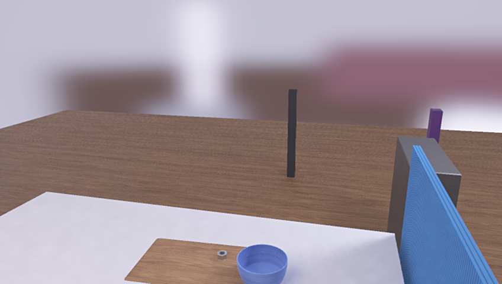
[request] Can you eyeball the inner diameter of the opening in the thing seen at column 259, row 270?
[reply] 5.0 in
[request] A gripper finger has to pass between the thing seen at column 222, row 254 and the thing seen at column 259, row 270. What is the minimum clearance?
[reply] 2.5 in
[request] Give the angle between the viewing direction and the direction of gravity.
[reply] 73 deg
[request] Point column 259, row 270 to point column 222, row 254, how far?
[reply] 5.0 in
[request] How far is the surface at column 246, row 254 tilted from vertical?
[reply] 7 deg
